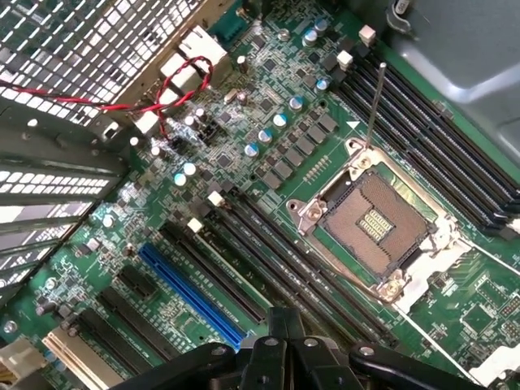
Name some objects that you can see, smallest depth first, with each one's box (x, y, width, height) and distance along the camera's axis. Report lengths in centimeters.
1. blue and silver capacitor: [314, 17, 15, 20], 20.1 cm
2. blue and silver capacitor: [314, 78, 16, 15], 20.1 cm
3. blue and silver capacitor: [302, 28, 16, 19], 20.2 cm
4. blue and silver capacitor: [289, 96, 14, 15], 20.2 cm
5. black RAM slot: [369, 56, 151, 144], 20.2 cm
6. beige PCI slot: [42, 327, 82, 63], 20.2 cm
7. blue and silver capacitor: [258, 129, 15, 15], 20.2 cm
8. blue and silver capacitor: [273, 114, 15, 15], 20.3 cm
9. black RAM slot: [353, 63, 160, 152], 20.3 cm
10. blue and silver capacitor: [244, 143, 15, 15], 20.3 cm
11. black expansion slot: [159, 221, 107, 102], 20.4 cm
12. blue PCI slot: [138, 243, 108, 106], 20.5 cm
13. black RAM slot: [97, 286, 83, 76], 20.5 cm
14. black expansion slot: [116, 264, 41, 36], 20.6 cm
15. black RAM slot: [78, 308, 74, 67], 20.6 cm
16. black RAM slot: [234, 188, 163, 158], 20.8 cm
17. black RAM slot: [213, 213, 145, 132], 20.9 cm
18. green computer motherboard: [2, 1, 518, 374], 21.1 cm

